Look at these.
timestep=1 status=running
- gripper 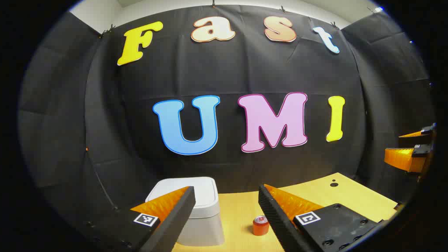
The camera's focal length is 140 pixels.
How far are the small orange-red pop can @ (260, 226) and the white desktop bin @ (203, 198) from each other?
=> Around 246 mm.
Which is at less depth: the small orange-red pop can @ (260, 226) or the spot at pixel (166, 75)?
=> Going with the small orange-red pop can @ (260, 226).
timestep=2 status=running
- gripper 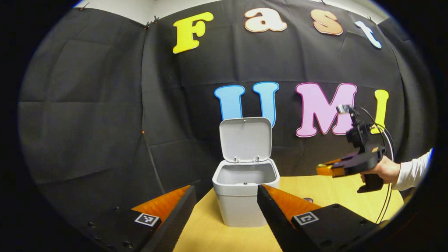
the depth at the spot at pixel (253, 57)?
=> Looks like 623 mm.
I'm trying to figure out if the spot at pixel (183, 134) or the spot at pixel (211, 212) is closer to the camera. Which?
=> Should be the spot at pixel (211, 212).
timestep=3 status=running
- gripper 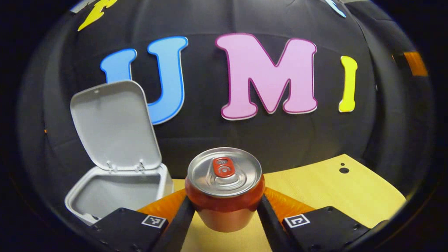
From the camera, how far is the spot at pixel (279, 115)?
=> Estimated at 462 mm.
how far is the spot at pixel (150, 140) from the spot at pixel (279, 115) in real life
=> Approximately 406 mm.
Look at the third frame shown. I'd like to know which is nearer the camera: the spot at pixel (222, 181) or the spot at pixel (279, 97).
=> Should be the spot at pixel (222, 181).
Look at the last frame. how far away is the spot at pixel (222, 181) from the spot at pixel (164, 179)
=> It comes to 183 mm.
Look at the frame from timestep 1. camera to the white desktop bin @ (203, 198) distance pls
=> 349 mm from the camera.
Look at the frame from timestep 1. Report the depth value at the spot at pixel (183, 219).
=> Approximately 90 mm.
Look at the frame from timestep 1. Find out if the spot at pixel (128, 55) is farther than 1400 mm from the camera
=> No
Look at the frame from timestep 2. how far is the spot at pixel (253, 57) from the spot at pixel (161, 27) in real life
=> Approximately 734 mm.
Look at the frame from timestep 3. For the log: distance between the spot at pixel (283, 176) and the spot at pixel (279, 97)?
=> Just about 396 mm.
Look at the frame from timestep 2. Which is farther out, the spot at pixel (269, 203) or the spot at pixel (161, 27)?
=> Looks like the spot at pixel (161, 27).
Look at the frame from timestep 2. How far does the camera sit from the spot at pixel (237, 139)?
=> The depth is 539 mm.
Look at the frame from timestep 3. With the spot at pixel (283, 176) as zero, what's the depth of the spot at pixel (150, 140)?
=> -309 mm.
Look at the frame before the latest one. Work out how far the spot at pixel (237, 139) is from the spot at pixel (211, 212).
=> Approximately 433 mm.
